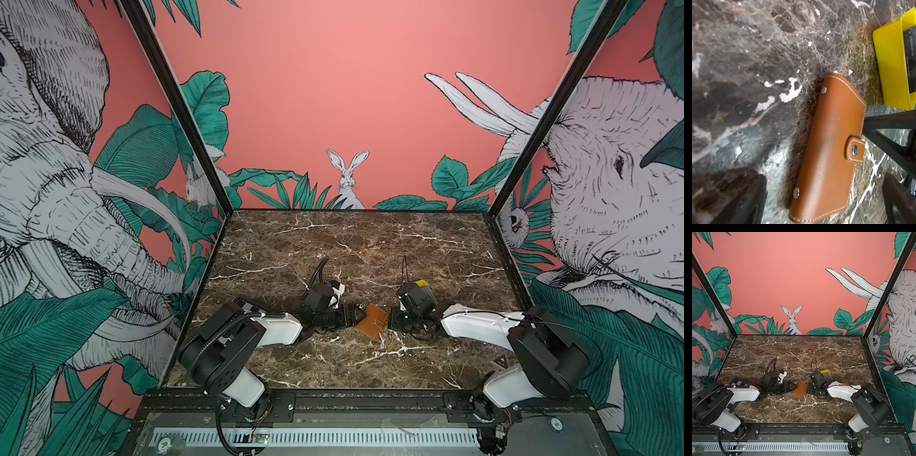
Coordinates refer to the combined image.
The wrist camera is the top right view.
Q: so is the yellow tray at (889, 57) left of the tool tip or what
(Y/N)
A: N
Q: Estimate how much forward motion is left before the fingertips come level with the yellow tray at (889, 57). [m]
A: around 0.146 m
